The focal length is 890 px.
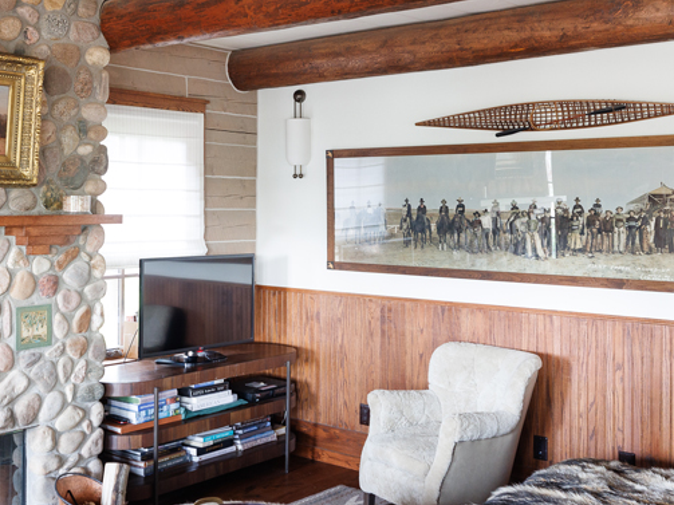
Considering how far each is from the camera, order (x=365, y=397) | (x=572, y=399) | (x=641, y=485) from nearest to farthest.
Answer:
(x=641, y=485) < (x=572, y=399) < (x=365, y=397)

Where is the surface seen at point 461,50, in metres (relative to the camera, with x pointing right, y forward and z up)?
(0.59, 4.32, 0.96)

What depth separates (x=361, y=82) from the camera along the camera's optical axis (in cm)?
518

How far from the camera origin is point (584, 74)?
4.38 m

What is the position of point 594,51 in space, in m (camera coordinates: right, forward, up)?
(1.21, 4.35, 0.95)

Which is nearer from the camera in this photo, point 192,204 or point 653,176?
point 653,176

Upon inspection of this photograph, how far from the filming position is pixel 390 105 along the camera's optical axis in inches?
199

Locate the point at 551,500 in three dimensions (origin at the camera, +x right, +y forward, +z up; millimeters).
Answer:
(792, 3375, -925)

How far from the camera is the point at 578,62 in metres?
4.40

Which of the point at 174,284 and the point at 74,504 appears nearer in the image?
the point at 74,504

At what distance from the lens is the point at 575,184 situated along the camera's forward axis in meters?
4.42

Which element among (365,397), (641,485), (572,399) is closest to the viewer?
(641,485)

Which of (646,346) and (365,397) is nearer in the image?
(646,346)

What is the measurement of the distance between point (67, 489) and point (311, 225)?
7.39 feet

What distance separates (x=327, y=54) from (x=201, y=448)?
220cm

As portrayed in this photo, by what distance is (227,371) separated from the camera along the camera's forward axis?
15.3 ft

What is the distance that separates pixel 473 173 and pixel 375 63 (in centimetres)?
77

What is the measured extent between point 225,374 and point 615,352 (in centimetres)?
194

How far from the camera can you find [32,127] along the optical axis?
3.69 metres

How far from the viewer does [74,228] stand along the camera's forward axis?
385 centimetres

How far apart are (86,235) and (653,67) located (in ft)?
8.85

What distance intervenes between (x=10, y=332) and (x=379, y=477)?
1773mm

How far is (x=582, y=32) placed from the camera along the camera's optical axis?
156 inches
